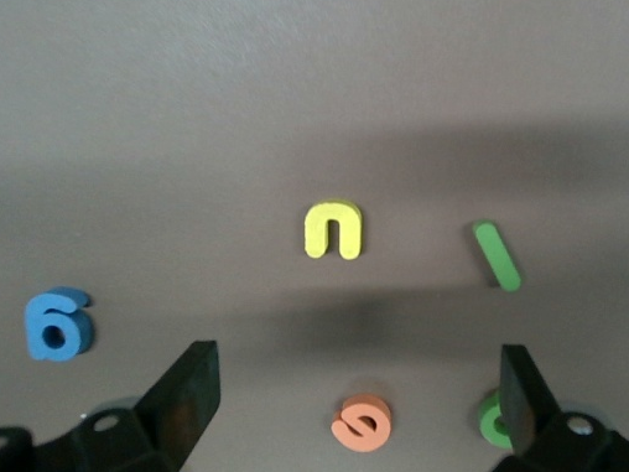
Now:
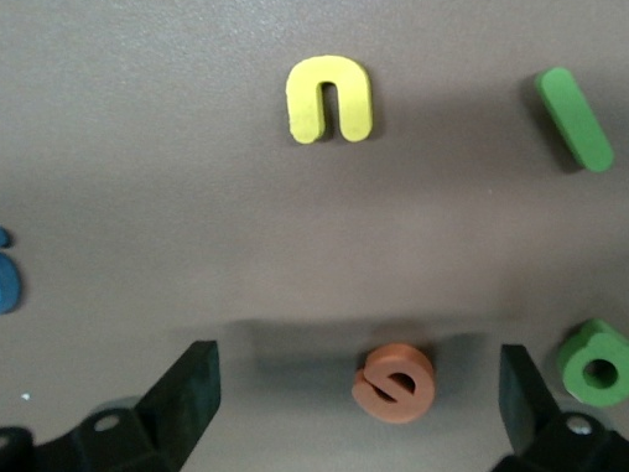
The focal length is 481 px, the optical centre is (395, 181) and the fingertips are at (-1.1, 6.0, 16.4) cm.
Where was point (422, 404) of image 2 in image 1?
[381, 439]
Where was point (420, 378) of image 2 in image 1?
[381, 420]
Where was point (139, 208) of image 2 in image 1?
[189, 288]
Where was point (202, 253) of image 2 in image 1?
[230, 320]
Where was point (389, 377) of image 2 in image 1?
[358, 418]
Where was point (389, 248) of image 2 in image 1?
[365, 328]
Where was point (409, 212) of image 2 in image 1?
[381, 304]
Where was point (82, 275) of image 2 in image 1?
[139, 331]
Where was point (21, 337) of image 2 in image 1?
[87, 371]
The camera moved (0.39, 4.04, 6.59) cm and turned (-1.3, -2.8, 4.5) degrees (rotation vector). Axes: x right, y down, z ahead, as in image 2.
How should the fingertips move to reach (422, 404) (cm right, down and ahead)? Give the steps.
Match in image 1: (381, 439)
Lens distortion: small
Corrected for the turn = (381, 439) rotated by (1.3, 2.8, -4.5) degrees = (424, 425)
Shift in y = 425 - 404 = 21 px
Pixels from centre = 425 - 181 = 244 px
Depth = (focal length · move down - pixels from centre · move ahead) / shift = (481 · 4.04 - 244 · 6.59) / 21 = (1943.24 - 1607.96) / 21 = 335.28 / 21 = 16.0 cm
Right of the camera = (x - centre x) · depth / focal length = (422 - 395) · 16.0 / 481 = 0.9 cm
Down from the camera = (y - centre y) · depth / focal length = (404 - 181) · 16.0 / 481 = 7.4 cm
From the fingertips = (right, down, depth) - fingertips = (0.9, 7.4, 16.0) - (-1.1, 6.0, 16.4) = (2.0, 1.4, -0.4) cm
If I closed now, would that point be between the fingertips? maybe
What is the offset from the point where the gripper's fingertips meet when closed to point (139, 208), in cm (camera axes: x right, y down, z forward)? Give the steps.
Match in image 1: (189, 288)
Lens distortion: small
Corrected for the turn = (189, 288) rotated by (1.3, 2.8, -4.5) degrees = (226, 289)
Shift in x = 226 - 139 = 87 px
Pixels from centre = 226 - 395 = -169 px
Depth = (focal length · move right - pixels from centre · move ahead) / shift = (481 · 0.39 - (-169) · 6.59) / 87 = (187.59 - (-1113.71)) / 87 = 1301.3 / 87 = 15.0 cm
Right of the camera = (x - centre x) · depth / focal length = (139 - 395) · 15.0 / 481 = -8.0 cm
Down from the camera = (y - centre y) · depth / focal length = (208 - 181) · 15.0 / 481 = 0.8 cm
From the fingertips = (right, down, depth) - fingertips = (-8.0, 0.8, 15.0) - (-1.1, 6.0, 16.4) = (-6.9, -5.2, -1.4) cm
If I closed now, would that point be between the fingertips? no
